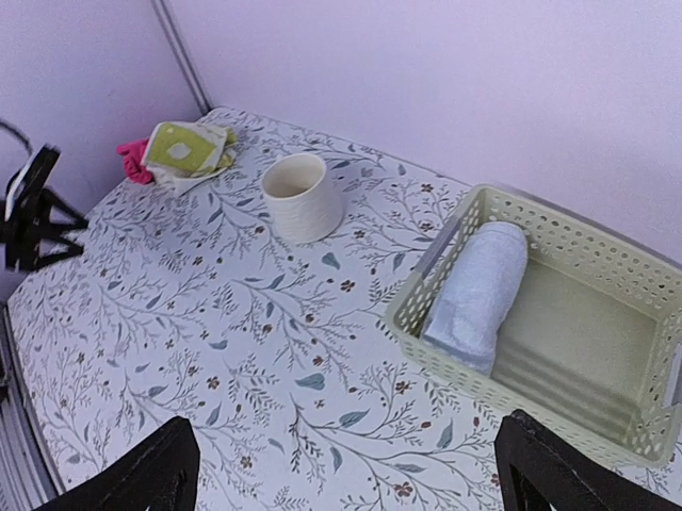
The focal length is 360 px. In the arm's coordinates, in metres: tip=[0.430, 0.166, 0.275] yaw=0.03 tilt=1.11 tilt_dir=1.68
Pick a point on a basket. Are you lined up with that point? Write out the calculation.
Basket: at (590, 332)
Going straight down, the gripper lands at: (395, 476)
Gap right in the image ~ 0.235 m
Gap up in the image ~ 0.117 m
Image right, in the arm's axes = (cos(yaw), sin(yaw)) = (cos(0.03), sin(0.03)) = (1.000, 0.030)
Image up, in the arm's axes = (-sin(yaw), cos(yaw)) = (-0.030, 1.000)
Move = gap right * image right + gap up * image up = 0.235 * (1.000, 0.030) + 0.117 * (-0.030, 1.000) = (0.231, 0.124) m
Goal = tip + move = (0.430, 0.166) + (0.231, 0.124) = (0.661, 0.290) m
Distance to move = sqrt(0.231**2 + 0.124**2) = 0.262 m
Lined up (within 0.02 m)? 0.262 >= 0.02, so no
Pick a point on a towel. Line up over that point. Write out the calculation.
Towel: at (474, 300)
Going straight down, the gripper lands at: (395, 476)
Gap right in the image ~ 0.092 m
Gap up in the image ~ 0.149 m
Image right, in the arm's axes = (cos(yaw), sin(yaw)) = (cos(0.03), sin(0.03)) = (1.000, 0.030)
Image up, in the arm's axes = (-sin(yaw), cos(yaw)) = (-0.030, 1.000)
Move = gap right * image right + gap up * image up = 0.092 * (1.000, 0.030) + 0.149 * (-0.030, 1.000) = (0.088, 0.152) m
Goal = tip + move = (0.430, 0.166) + (0.088, 0.152) = (0.518, 0.318) m
Distance to move = sqrt(0.088**2 + 0.152**2) = 0.176 m
Lined up to begin with (within 0.02 m)? 0.176 >= 0.02, so no
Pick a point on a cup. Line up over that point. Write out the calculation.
Cup: at (304, 202)
Going straight down, the gripper lands at: (395, 476)
Gap right in the image ~ -0.079 m
Gap up in the image ~ 0.303 m
Image right, in the arm's axes = (cos(yaw), sin(yaw)) = (cos(0.03), sin(0.03)) = (1.000, 0.030)
Image up, in the arm's axes = (-sin(yaw), cos(yaw)) = (-0.030, 1.000)
Move = gap right * image right + gap up * image up = -0.079 * (1.000, 0.030) + 0.303 * (-0.030, 1.000) = (-0.088, 0.301) m
Goal = tip + move = (0.430, 0.166) + (-0.088, 0.301) = (0.342, 0.467) m
Distance to move = sqrt((-0.088)**2 + 0.301**2) = 0.314 m
Lined up to begin with (within 0.02 m)? 0.314 >= 0.02, so no
